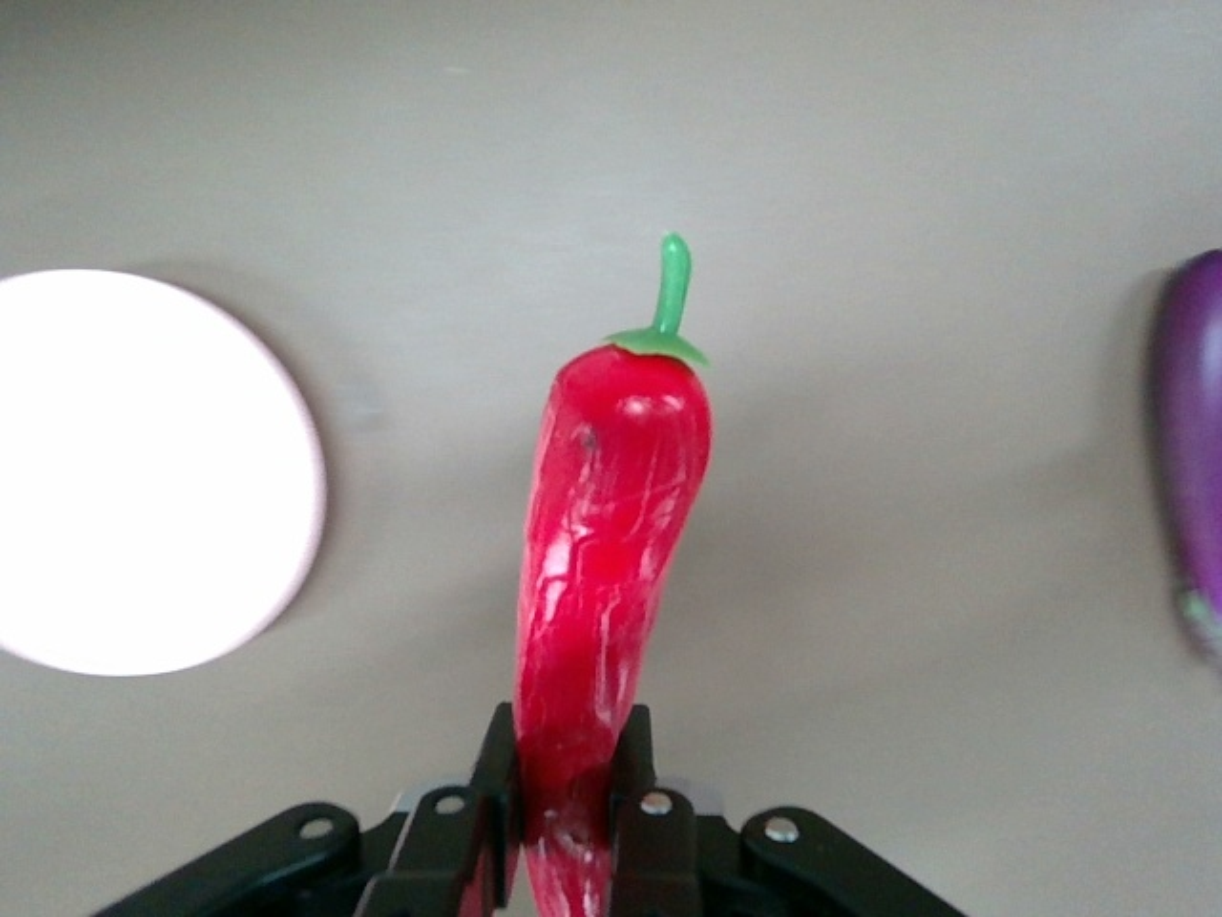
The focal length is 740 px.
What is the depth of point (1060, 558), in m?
0.409
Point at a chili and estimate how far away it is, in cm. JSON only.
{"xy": [608, 572], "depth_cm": 12.5}
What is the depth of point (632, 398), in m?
0.120
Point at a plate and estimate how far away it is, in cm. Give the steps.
Location: (136, 478)
Edge pixels: (164, 283), (164, 673)
Apparent size = 673 − 283 = 390 px
Actual size ≈ 19.6 cm
Distance from the camera = focal length × actual size / apparent size = 740 × 19.6 / 390 = 37.2 cm
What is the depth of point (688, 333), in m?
0.381
